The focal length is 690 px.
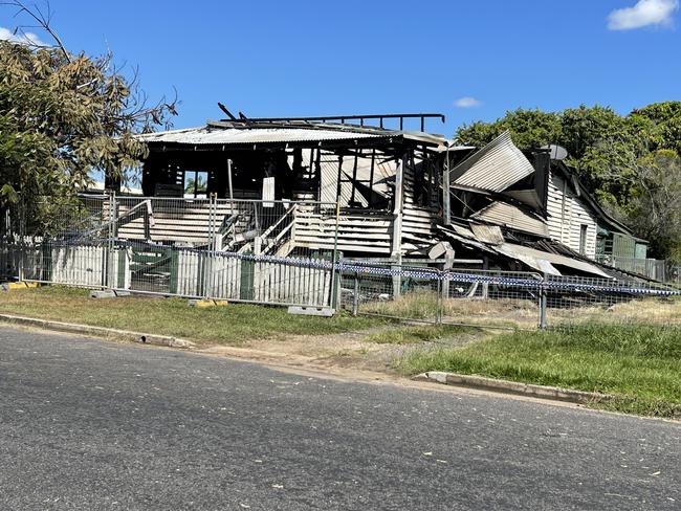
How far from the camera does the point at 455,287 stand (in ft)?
56.1

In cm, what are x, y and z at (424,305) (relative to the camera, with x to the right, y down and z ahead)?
(179, 105, 1450)

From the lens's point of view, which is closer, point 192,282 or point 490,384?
point 490,384

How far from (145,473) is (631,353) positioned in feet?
27.0

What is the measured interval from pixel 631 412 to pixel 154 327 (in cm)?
825

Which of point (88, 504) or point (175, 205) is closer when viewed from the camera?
point (88, 504)

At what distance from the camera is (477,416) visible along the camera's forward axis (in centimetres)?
704

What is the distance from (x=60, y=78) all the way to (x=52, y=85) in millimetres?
552

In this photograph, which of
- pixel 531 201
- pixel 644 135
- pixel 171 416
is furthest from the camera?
pixel 644 135

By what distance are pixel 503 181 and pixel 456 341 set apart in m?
13.3

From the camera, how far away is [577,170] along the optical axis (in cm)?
4397

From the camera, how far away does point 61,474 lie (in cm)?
458

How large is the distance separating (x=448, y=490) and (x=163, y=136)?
20465 mm

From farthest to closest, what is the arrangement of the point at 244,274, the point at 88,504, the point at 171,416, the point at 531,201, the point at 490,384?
the point at 531,201 > the point at 244,274 > the point at 490,384 > the point at 171,416 > the point at 88,504

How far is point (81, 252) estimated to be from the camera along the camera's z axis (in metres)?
18.1

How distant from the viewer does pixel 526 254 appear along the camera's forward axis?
2166 cm

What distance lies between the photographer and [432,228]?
21578mm

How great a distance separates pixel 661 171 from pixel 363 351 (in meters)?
32.9

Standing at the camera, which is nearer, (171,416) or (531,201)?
(171,416)

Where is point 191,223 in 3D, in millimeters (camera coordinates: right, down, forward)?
(-4492, -961, 20609)

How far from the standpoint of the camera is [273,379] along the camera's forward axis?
28.3 ft

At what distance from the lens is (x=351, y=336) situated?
1291cm

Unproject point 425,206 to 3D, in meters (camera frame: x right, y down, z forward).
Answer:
(2.73, -1.56, 21.89)
